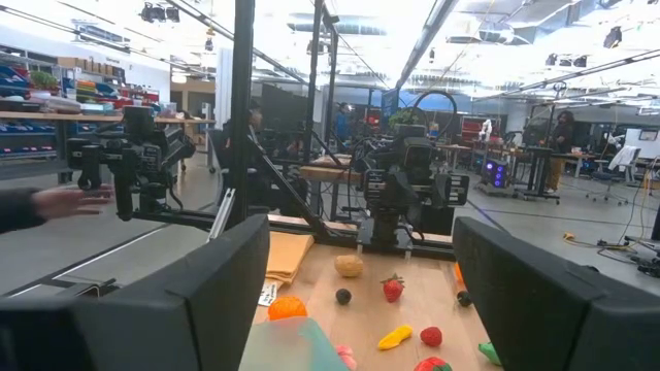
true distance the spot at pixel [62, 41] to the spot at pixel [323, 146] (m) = 4.64
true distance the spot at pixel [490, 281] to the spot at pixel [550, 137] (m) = 6.16
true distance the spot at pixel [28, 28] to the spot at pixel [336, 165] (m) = 4.79
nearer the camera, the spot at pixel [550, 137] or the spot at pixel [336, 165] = spot at pixel [336, 165]
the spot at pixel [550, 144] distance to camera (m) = 5.16
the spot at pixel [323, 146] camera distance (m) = 2.17
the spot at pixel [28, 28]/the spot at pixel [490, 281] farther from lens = spot at pixel [28, 28]
